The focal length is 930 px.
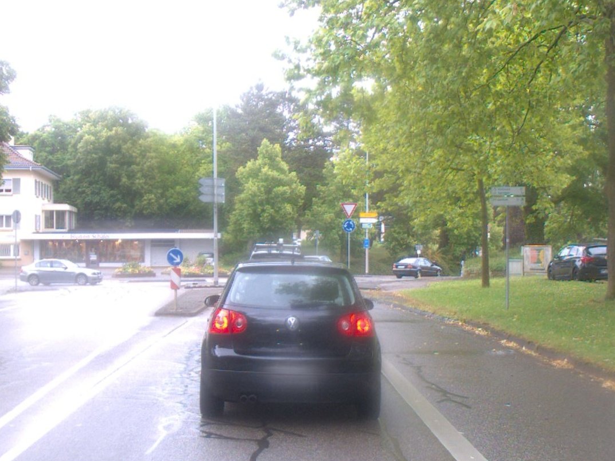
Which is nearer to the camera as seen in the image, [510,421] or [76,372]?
[510,421]

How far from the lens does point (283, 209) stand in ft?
258

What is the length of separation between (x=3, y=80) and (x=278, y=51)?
1450 centimetres

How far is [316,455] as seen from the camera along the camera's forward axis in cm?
782

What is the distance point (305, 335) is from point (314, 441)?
36.7 inches

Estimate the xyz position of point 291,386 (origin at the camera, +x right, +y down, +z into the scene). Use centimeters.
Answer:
(-14, 130, 805)

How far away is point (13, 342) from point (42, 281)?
111 feet

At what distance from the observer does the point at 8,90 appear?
99.6 ft

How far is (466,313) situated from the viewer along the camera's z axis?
22.9m

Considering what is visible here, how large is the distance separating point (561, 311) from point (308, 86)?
24.4 ft

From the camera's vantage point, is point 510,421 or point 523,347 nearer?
point 510,421

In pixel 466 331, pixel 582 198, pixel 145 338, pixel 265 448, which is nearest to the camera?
pixel 265 448

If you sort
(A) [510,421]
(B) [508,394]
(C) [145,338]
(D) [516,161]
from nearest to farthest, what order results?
(A) [510,421]
(B) [508,394]
(C) [145,338]
(D) [516,161]

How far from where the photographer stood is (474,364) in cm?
1383

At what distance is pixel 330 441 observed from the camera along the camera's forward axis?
309 inches

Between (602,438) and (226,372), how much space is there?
337 centimetres

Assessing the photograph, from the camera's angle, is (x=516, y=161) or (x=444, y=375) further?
(x=516, y=161)

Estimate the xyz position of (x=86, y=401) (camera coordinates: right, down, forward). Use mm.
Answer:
(-2320, 1709, 9624)

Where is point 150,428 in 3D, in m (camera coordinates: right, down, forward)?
(-1.42, 1.71, 8.30)

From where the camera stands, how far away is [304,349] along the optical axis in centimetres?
818

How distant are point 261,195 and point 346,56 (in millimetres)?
60449

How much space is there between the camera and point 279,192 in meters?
78.6

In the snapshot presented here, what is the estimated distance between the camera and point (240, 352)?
816cm
